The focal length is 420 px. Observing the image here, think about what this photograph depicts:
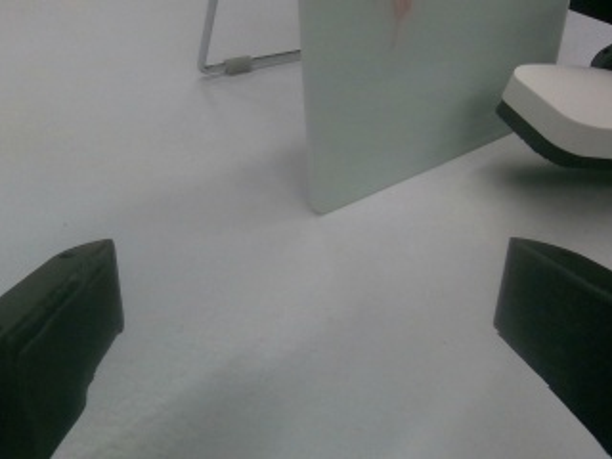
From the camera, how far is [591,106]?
0.199 m

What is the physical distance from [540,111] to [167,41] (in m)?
0.255

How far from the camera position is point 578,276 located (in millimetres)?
74

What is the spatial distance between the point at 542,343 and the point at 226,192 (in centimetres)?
15.2

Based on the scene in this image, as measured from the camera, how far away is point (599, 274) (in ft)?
0.250

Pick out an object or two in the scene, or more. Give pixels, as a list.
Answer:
- wire stand [241,64]

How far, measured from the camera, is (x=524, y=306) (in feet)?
0.281

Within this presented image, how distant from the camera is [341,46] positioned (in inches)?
6.78

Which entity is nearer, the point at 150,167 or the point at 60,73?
the point at 150,167

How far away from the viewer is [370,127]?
20.1 centimetres

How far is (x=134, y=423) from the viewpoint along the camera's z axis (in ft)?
0.400

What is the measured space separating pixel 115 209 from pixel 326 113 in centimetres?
10.3

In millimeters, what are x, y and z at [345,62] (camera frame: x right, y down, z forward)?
(16, -71, 177)

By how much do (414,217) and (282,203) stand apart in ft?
0.219

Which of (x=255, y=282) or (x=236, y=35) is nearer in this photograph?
(x=255, y=282)

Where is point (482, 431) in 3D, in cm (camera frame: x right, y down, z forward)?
(5.8, 6.7, 14.3)

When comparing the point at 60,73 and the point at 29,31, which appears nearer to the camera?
the point at 60,73

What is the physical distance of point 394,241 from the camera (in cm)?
19.9
